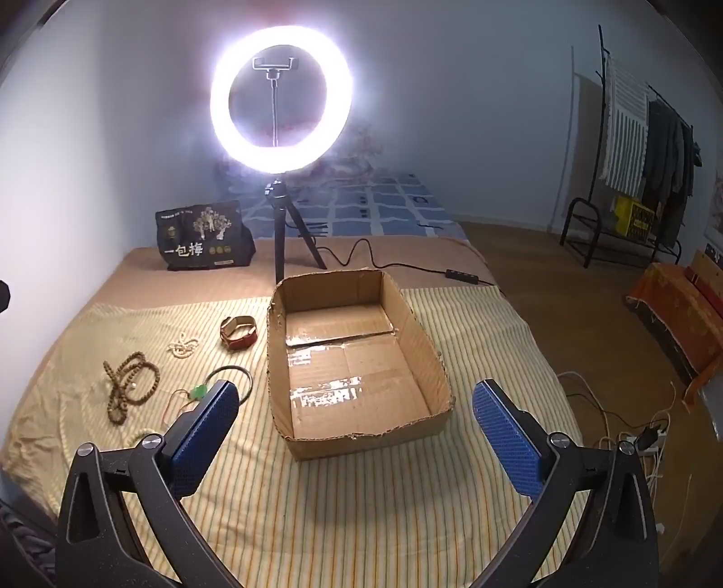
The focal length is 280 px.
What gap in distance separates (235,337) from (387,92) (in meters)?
1.526

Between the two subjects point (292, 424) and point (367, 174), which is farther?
point (367, 174)

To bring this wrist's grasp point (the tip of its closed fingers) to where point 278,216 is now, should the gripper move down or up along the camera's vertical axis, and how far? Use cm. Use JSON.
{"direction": "up", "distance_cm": 18.2}

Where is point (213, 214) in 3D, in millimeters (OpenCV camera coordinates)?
(-296, -179, 502)

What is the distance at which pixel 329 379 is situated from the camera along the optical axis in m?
0.322

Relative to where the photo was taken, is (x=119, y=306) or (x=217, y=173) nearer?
(x=119, y=306)

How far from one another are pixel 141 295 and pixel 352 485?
0.561 m

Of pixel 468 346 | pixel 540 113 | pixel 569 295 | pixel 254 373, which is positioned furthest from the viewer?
pixel 540 113

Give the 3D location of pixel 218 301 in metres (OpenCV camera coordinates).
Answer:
(-0.250, 0.002, 0.463)

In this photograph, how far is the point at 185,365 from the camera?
1.099 feet

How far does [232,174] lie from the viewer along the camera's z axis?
1.071m

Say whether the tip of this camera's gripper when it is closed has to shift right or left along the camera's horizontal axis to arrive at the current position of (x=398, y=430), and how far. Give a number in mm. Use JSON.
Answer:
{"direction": "right", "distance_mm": 35}

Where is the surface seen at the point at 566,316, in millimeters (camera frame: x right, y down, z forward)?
(869, 66, 909)

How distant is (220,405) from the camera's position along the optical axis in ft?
0.290

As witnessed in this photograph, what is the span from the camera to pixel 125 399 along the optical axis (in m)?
0.273

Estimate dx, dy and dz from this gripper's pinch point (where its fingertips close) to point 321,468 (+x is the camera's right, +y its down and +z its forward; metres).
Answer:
(-0.035, 0.128, 0.107)

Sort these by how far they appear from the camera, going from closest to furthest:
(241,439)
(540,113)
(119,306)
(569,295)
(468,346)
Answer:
(241,439) < (468,346) < (119,306) < (569,295) < (540,113)

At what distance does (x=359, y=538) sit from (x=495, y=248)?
1503mm

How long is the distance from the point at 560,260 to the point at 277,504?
174.8 cm

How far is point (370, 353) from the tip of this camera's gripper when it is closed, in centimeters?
23.3

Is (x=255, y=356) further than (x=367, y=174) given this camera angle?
No

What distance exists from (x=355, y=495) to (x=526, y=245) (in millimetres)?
1687

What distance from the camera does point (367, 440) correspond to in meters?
0.215

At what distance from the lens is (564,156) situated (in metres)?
1.330

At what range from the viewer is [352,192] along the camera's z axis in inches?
42.50

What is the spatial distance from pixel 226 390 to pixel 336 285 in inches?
13.05

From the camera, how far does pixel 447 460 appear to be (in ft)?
0.784
